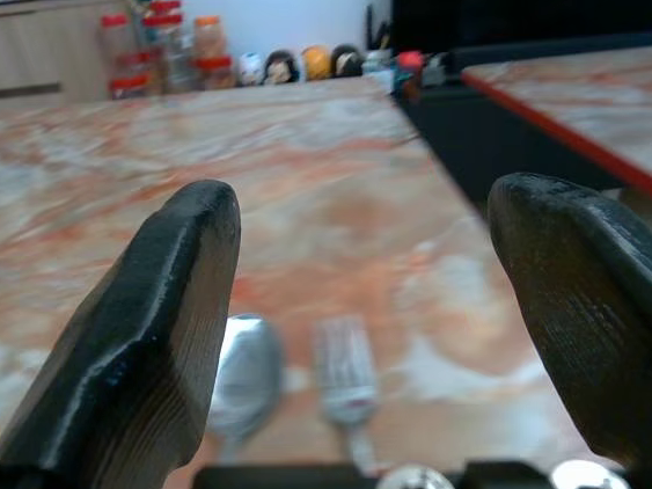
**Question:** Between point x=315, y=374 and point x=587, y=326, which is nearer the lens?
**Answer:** Point x=587, y=326.

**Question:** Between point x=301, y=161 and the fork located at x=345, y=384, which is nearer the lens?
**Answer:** The fork located at x=345, y=384.

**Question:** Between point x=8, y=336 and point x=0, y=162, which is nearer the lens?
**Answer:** Point x=8, y=336.

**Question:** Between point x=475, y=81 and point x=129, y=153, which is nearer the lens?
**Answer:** Point x=129, y=153.

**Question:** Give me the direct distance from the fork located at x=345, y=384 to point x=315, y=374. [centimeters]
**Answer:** 1.5 centimeters.

